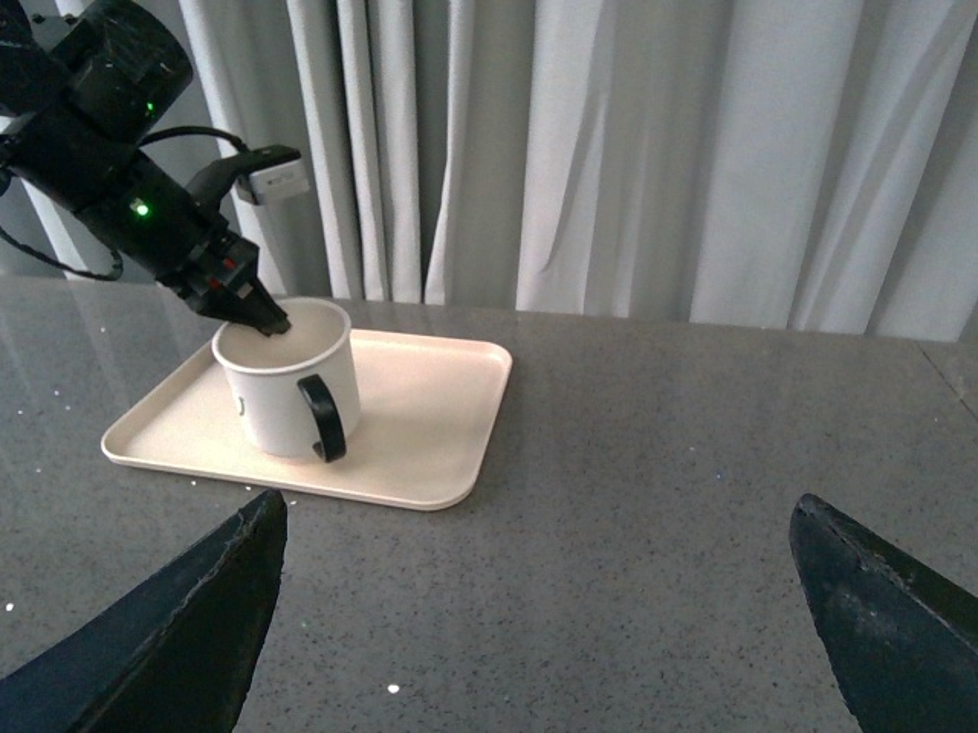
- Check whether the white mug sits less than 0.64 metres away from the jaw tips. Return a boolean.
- true
